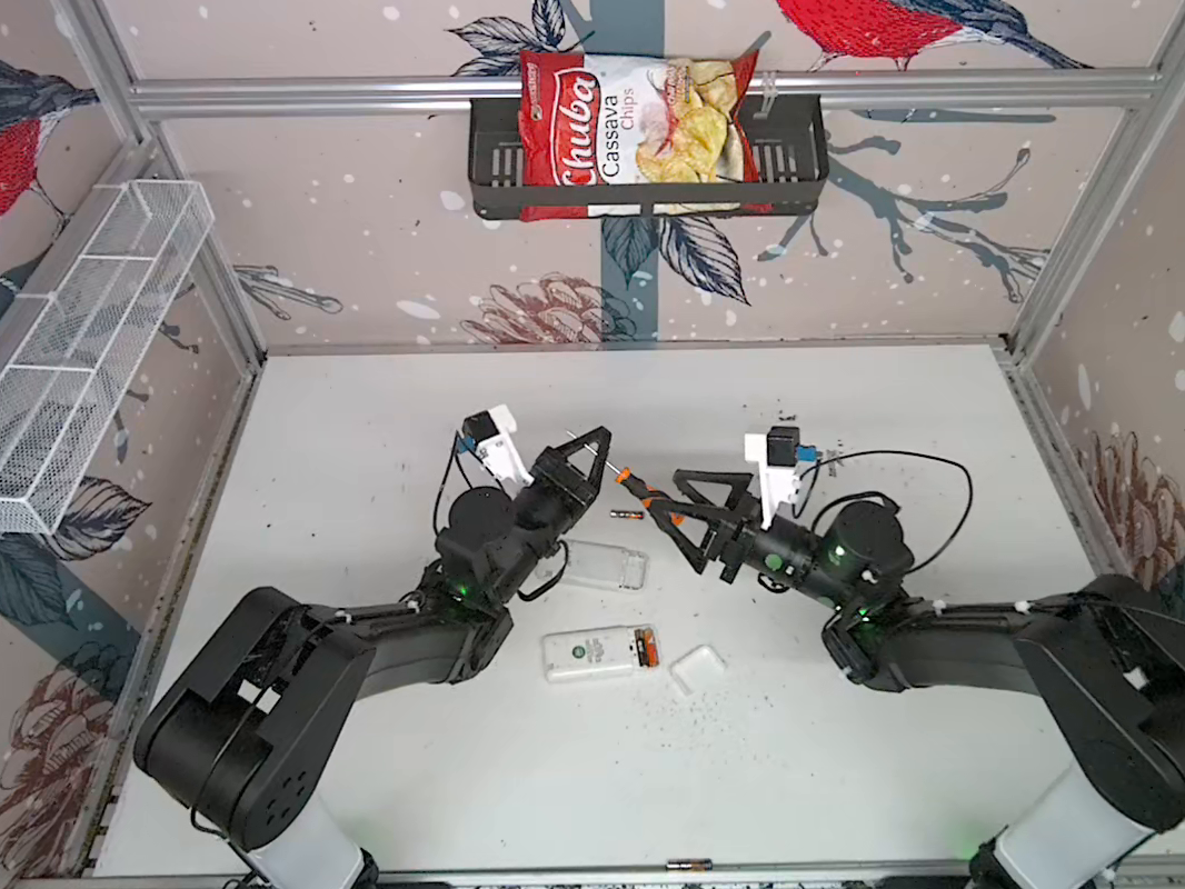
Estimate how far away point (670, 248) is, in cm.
116.5
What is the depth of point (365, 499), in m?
1.060
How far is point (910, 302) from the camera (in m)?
1.231
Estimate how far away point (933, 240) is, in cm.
114.7
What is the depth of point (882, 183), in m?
1.081
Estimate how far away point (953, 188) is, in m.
1.086
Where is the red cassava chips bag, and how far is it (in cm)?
(585, 120), 88.3 cm
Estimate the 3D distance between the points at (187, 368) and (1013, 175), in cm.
115.1
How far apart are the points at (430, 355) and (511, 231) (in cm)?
25.4
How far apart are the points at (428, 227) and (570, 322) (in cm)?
26.0
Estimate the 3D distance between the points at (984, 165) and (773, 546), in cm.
63.9
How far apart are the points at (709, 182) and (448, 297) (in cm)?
48.2
